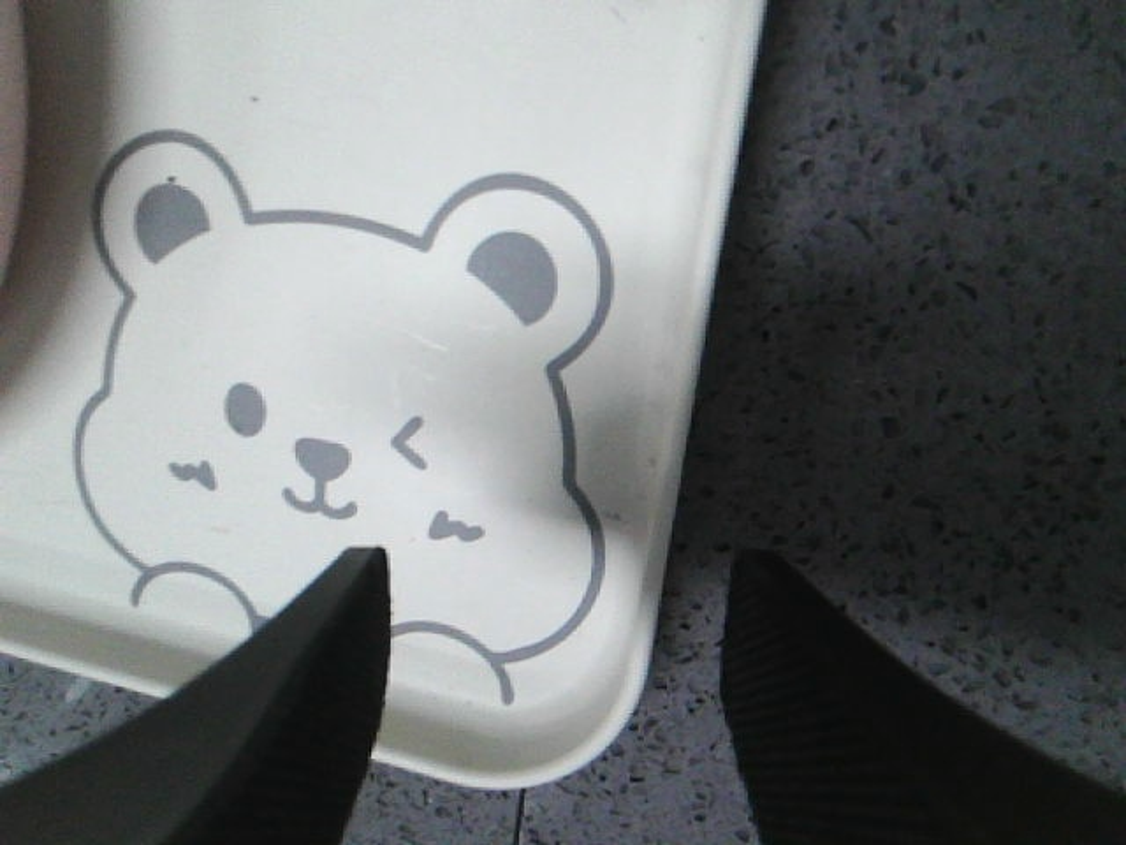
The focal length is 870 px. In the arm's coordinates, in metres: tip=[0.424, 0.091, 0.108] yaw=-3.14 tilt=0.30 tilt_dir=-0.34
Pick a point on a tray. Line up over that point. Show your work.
Tray: pixel (361, 268)
Going straight down, the gripper lands at: (621, 510)
Gap right in the image: about -0.052 m
Gap up in the image: about 0.040 m
Image right, in the arm's axes = (cos(yaw), sin(yaw)) = (cos(-3.14), sin(-3.14)) = (-1.000, -0.002)
Image up, in the arm's axes = (-sin(yaw), cos(yaw)) = (0.002, -1.000)
Move = gap right * image right + gap up * image up = -0.052 * (-1.000, -0.002) + 0.040 * (0.002, -1.000) = (0.052, -0.040) m
Target = tip + move = (0.424, 0.091) + (0.052, -0.040) = (0.476, 0.051) m
Length of the move = sqrt(0.052^2 + (-0.040)^2) = 0.066 m
Lined up already (within 0.02 m)? 0.066 >= 0.02, so no
